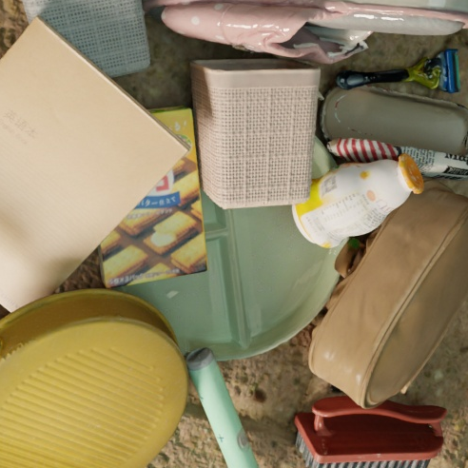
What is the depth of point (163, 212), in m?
0.701
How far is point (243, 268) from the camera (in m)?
0.760
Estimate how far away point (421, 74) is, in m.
0.791
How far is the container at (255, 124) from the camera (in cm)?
71.1
